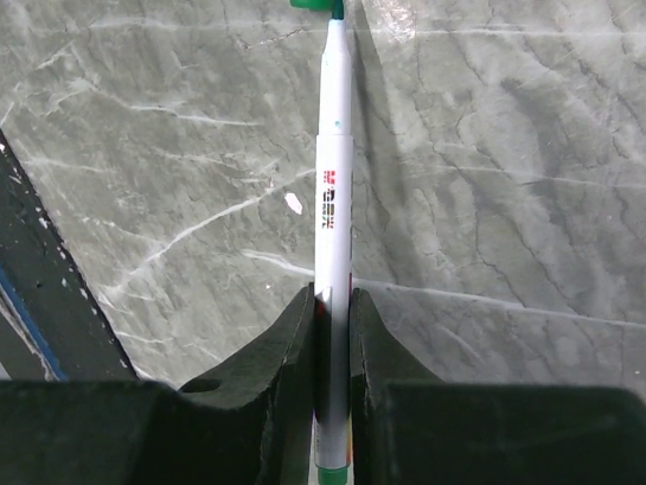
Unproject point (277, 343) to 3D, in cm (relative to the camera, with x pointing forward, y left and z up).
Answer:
(10.0, 0.9, -2.1)

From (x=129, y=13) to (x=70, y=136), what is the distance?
0.211 ft

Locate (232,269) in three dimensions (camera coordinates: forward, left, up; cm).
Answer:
(18.6, 3.5, -1.1)

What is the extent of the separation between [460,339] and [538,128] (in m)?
0.071

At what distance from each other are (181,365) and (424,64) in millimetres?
175

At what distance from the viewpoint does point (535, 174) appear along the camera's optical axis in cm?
12.1

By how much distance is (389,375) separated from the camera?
8.1cm

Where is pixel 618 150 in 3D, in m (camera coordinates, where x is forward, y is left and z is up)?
(0.110, -0.073, 0.023)

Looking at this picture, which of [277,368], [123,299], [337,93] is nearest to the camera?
[277,368]

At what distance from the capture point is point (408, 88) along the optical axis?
0.420 ft

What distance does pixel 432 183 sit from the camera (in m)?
0.135

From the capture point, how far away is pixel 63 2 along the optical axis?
173 millimetres

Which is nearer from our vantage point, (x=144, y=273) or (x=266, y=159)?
(x=266, y=159)

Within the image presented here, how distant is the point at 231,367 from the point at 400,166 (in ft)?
0.259

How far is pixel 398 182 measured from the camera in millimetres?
140

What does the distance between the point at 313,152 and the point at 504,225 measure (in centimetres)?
6.3

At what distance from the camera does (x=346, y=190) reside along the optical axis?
0.404 ft

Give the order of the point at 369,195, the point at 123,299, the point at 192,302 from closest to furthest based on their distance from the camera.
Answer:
the point at 369,195 < the point at 192,302 < the point at 123,299

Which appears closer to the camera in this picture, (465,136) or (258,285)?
(465,136)

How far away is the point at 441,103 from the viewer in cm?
12.5

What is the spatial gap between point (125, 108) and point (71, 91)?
28mm

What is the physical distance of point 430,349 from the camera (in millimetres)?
158

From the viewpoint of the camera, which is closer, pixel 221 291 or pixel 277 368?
pixel 277 368
